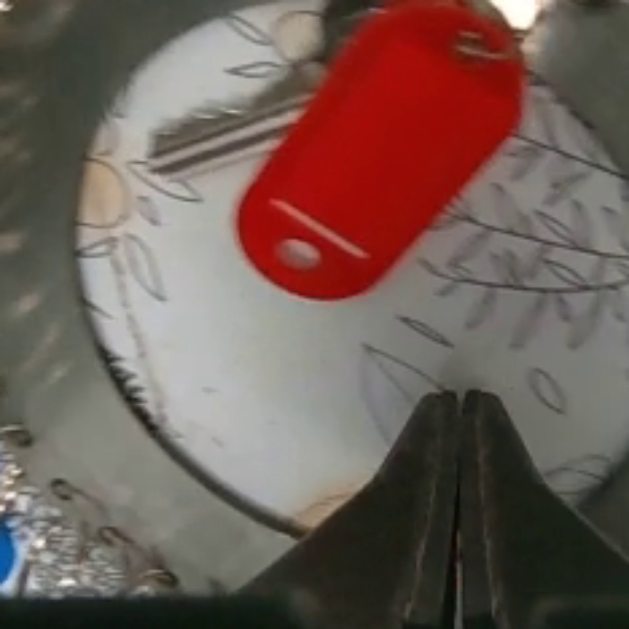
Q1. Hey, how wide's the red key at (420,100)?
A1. 0.8 inches

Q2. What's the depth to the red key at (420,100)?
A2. 4.9 inches

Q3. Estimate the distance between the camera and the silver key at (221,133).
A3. 5.6 inches

